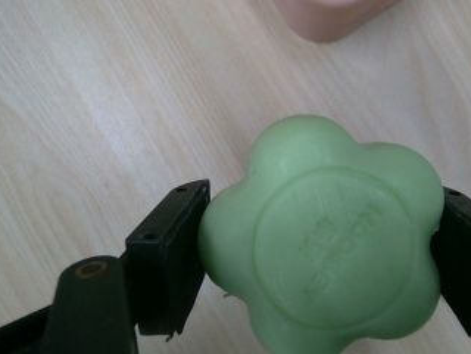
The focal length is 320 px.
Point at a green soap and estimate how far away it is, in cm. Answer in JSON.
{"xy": [317, 232], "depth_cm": 6.9}
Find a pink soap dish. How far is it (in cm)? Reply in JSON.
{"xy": [323, 19], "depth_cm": 13.4}
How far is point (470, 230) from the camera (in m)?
0.07
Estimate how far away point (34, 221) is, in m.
0.15
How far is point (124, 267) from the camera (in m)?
0.07
